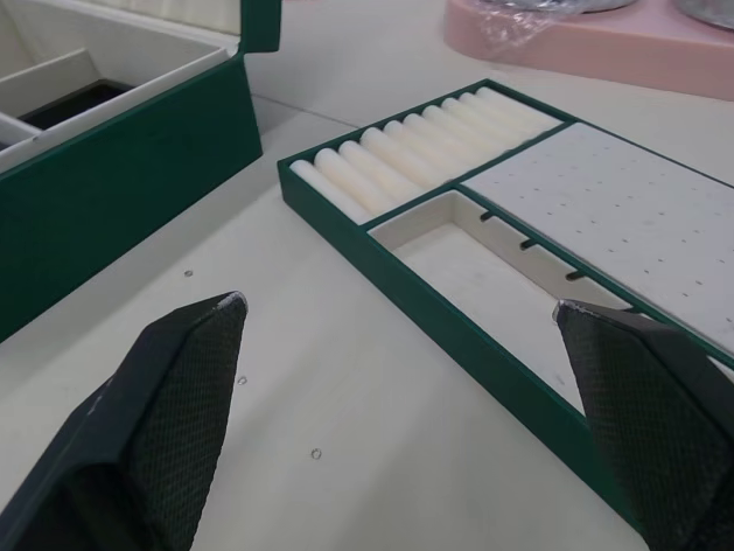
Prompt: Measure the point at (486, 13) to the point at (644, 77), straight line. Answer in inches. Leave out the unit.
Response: 4.9

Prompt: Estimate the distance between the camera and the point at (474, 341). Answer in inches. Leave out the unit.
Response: 6.1

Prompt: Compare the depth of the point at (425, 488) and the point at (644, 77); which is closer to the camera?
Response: point at (425, 488)

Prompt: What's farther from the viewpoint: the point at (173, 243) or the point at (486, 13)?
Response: point at (486, 13)

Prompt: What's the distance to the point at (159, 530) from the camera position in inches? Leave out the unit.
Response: 2.4

